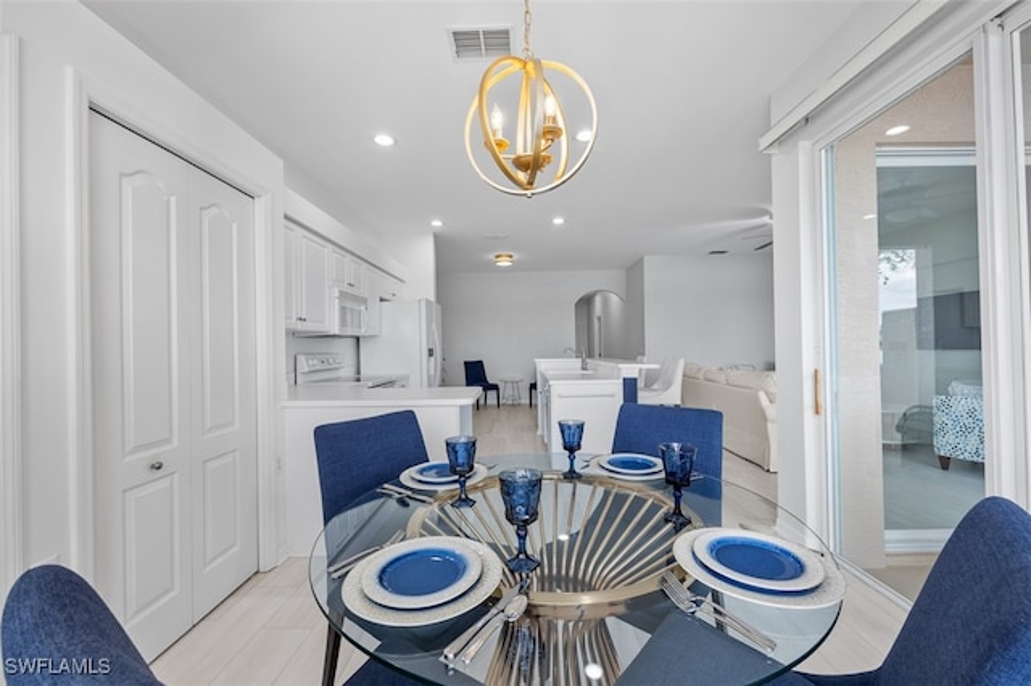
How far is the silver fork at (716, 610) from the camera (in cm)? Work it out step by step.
Endpoints: (661, 577), (773, 653)
Physical span ≈ 25.0 cm
Span in the image = √((773 - 661)² + (653 - 577)²) = 135 px
Focal length ≈ 430 px
Depth = focal length · physical span / span in the image = 430 · 25.0 / 135 = 79.6 cm
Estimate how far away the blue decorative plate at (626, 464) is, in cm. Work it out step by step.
Endpoints: (598, 464), (662, 465)
Physical span ≈ 24.0 cm
Span in the image = √((662 - 598)² + (465 - 464)²) = 64 px
Depth = focal length · physical span / span in the image = 430 · 24.0 / 64 = 161.2 cm
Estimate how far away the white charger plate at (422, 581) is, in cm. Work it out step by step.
Endpoints: (341, 596), (504, 567)
Physical span ≈ 29.5 cm
Span in the image = √((504 - 341)² + (596 - 567)²) = 166 px
Depth = focal length · physical span / span in the image = 430 · 29.5 / 166 = 76.4 cm
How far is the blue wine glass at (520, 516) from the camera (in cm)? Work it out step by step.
Endpoints: (520, 468), (520, 577)
Physical span ≈ 22.7 cm
Span in the image = 577 - 468 = 109 px
Depth = focal length · physical span / span in the image = 430 · 22.7 / 109 = 89.6 cm
